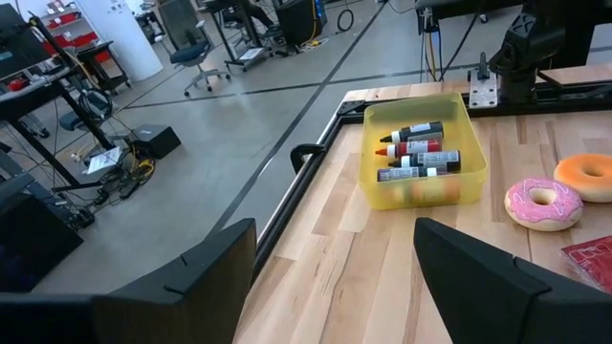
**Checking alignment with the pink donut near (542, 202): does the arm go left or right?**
Right, that's it.

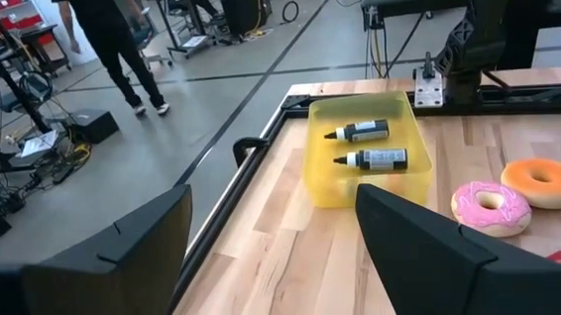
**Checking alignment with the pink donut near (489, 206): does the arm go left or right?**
Right, that's it.

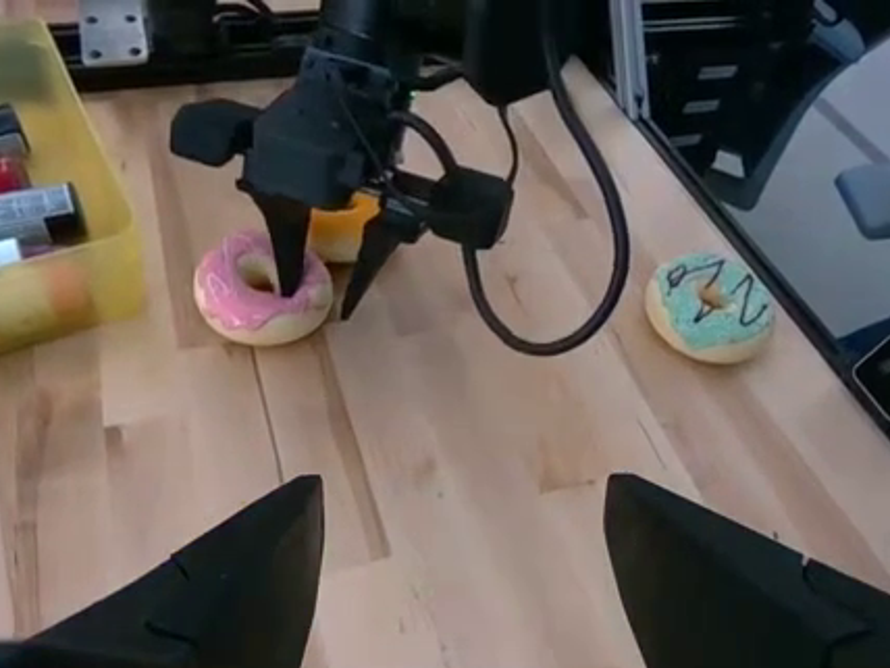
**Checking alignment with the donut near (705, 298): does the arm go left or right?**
Right, that's it.

